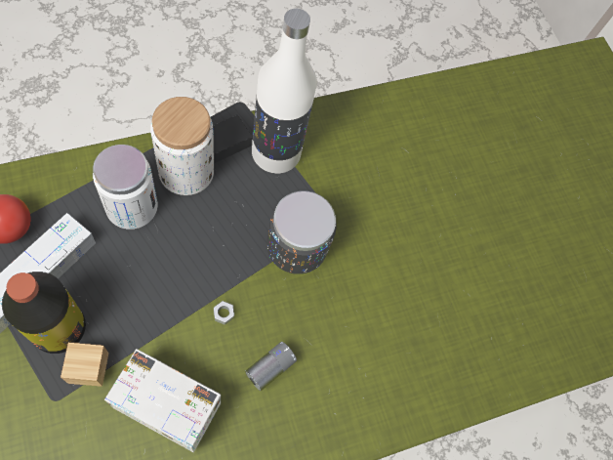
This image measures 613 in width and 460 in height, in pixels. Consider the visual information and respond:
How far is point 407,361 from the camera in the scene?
0.90 m

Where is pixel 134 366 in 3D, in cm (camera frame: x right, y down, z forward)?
(-20.6, 16.3, 78.4)

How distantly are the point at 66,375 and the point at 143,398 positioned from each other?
0.10m

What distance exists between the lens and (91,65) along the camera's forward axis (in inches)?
68.28

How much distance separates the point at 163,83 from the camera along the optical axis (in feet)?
5.71

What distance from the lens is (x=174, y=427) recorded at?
764mm

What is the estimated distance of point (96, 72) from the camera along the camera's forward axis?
1.73m

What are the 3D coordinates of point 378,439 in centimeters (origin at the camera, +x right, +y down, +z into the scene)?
(9.3, 27.2, 85.7)

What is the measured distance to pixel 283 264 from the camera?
2.959 feet

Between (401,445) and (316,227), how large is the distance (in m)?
0.30

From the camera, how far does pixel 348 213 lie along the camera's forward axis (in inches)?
38.49

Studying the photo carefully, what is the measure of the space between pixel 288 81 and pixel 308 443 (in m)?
0.46

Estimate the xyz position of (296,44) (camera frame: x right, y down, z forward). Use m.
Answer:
(-0.012, -0.213, 0.746)

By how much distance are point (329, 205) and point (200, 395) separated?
28.9 cm

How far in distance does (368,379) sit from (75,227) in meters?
0.44

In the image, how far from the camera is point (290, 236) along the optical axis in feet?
2.76

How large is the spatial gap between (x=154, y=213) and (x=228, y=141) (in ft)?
0.50

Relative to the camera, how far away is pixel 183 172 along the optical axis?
34.80 inches
